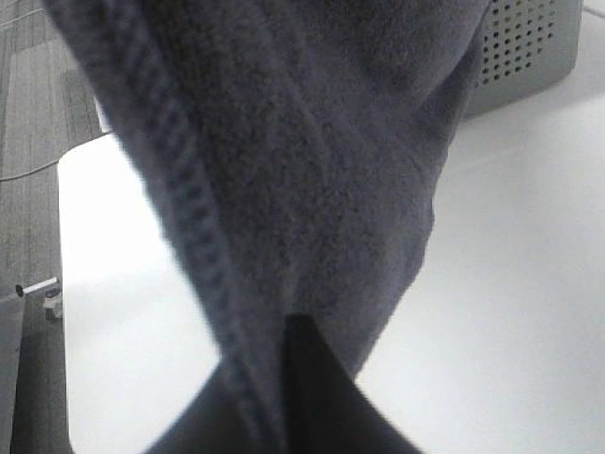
Which is closer to where the photo was taken from, pixel (498, 287) or pixel (298, 398)?
=> pixel (298, 398)
Please identify which of pixel (552, 286) and pixel (48, 210) is nearest the camera.
=> pixel (552, 286)
How far is pixel (465, 200) from where the picture was taken?
=> 48.3 cm
How far does pixel (495, 158) lie from the point of view of this shot?
=> 51.0 cm
Find out if pixel (268, 395) is farther than 5 cm from the camera
Return a boolean.
=> true
